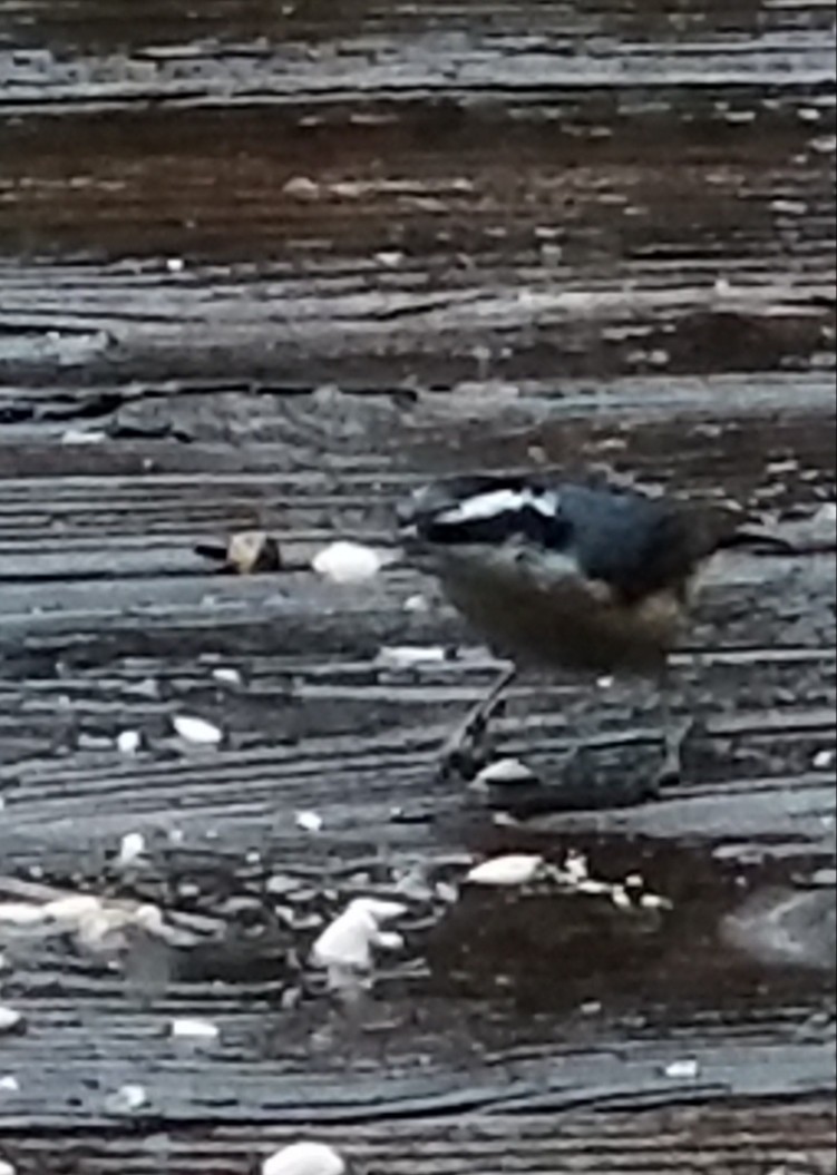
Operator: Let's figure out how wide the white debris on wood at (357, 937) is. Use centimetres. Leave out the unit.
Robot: 1.4
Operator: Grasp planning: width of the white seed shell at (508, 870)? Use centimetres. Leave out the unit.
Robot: 0.7
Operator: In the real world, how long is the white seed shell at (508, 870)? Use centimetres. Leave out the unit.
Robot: 1.9
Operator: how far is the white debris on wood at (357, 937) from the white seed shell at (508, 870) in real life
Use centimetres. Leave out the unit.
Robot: 4.0
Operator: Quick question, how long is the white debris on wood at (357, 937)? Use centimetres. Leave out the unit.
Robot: 2.5
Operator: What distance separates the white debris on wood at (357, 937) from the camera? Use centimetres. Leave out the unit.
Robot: 98.2
